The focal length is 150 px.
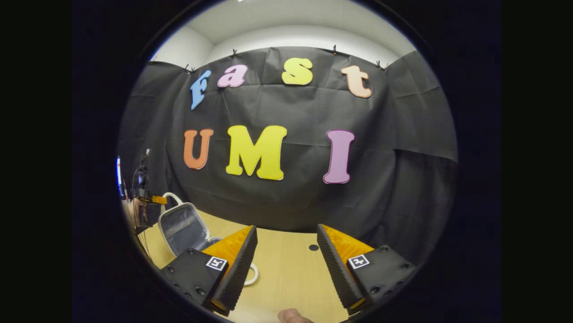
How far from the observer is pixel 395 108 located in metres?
0.69

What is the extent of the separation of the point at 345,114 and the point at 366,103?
174 millimetres

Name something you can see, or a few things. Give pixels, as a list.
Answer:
- suitcase (183, 229)

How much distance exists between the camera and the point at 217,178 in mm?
782

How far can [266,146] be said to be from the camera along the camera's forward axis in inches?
28.35

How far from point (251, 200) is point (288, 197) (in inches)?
8.37

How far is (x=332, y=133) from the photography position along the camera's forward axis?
672mm

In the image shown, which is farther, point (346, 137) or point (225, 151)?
point (225, 151)

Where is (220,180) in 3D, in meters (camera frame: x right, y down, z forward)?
(-0.404, 0.108, 0.775)

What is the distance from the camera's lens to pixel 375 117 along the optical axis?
680 mm

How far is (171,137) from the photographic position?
86.0 cm

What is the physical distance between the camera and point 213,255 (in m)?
0.07

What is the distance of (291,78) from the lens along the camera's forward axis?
0.70 metres

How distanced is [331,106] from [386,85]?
56.1 cm

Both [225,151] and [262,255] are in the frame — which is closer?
[262,255]

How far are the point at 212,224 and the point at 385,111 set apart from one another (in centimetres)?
137.9

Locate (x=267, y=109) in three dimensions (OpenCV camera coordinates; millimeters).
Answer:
(-115, -345, 724)
